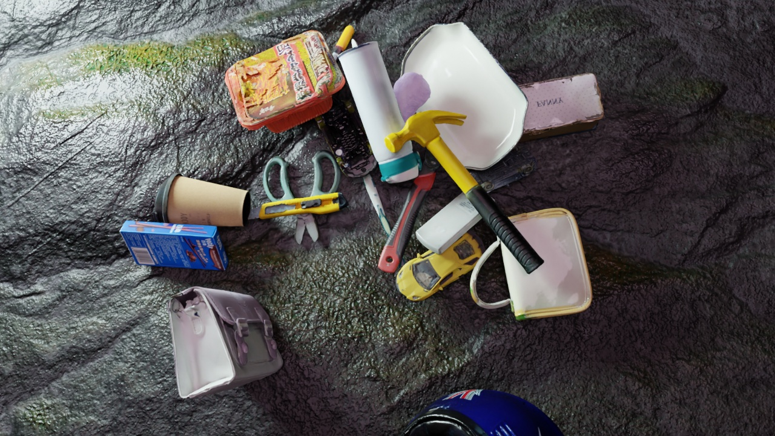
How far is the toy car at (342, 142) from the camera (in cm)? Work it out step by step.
Opposite edges: (333, 99), (369, 173)
True size parallel to the image plane: about 14.1 cm
Apparent size = sqrt((369 - 333)^2 + (173 - 99)^2) = 82 px
Focal length: about 560 px
Distance from the camera = focal length * true size / apparent size = 560 * 14.1 / 82 = 96.3 cm
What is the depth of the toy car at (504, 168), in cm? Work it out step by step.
Opposite edges: (478, 183), (532, 156)
True size parallel to the image plane: about 9.9 cm
Apparent size = sqrt((532 - 478)^2 + (183 - 156)^2) = 60 px
Distance from the camera = focal length * true size / apparent size = 560 * 9.9 / 60 = 92.4 cm
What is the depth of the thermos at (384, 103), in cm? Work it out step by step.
Opposite edges: (355, 47), (405, 181)
True size parallel to the image plane: about 23.2 cm
Apparent size = sqrt((405 - 355)^2 + (181 - 47)^2) = 143 px
Distance from the camera = focal length * true size / apparent size = 560 * 23.2 / 143 = 90.9 cm
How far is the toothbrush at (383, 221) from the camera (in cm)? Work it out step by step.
Opposite edges: (371, 175), (387, 272)
True size parallel to the image plane: about 16.5 cm
Apparent size = sqrt((387 - 371)^2 + (272 - 175)^2) = 98 px
Distance from the camera = focal length * true size / apparent size = 560 * 16.5 / 98 = 94.3 cm
